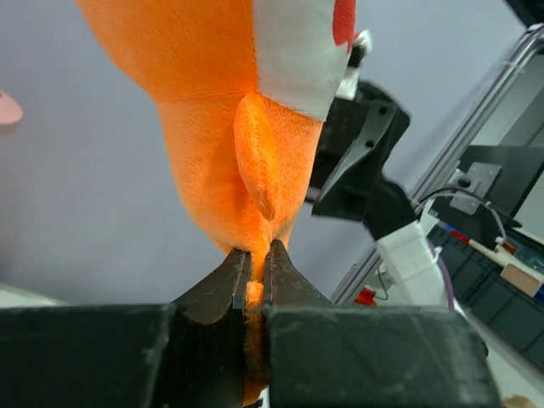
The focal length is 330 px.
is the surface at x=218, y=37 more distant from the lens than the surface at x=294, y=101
nope
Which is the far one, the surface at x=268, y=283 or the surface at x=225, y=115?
surface at x=225, y=115
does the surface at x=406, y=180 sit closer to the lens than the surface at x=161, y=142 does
nope
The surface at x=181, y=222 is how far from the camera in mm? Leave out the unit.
665
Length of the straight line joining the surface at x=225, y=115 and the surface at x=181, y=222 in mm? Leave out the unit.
579
